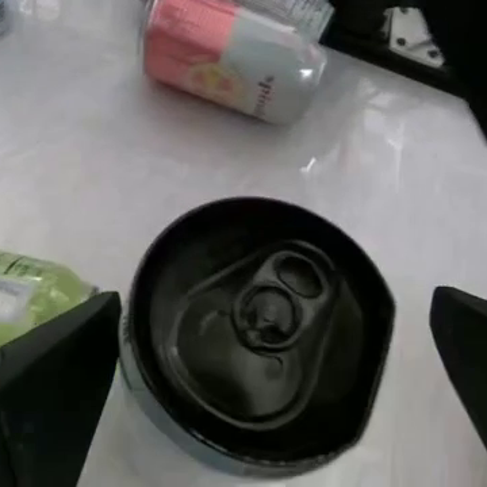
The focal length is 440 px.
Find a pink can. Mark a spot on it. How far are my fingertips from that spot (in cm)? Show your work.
Where the fingertips would meet: pixel (272, 318), depth ≈ 10.9 cm
Pink can: pixel (233, 61), depth ≈ 28.4 cm
Ahead = object depth - fingertip depth = 28.4 - 10.9 = 17.5 cm
Right of the fingertips ≈ -0.8 cm
Down from the fingertips ≈ -13.7 cm
Distance = sqrt(ahead^2 + right^2 + down^2) = sqrt(17.5^2 + (-0.8)^2 + (-13.7)^2) = 22.2 cm
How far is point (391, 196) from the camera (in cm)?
33.1
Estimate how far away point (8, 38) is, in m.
0.326
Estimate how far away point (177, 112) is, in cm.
32.6
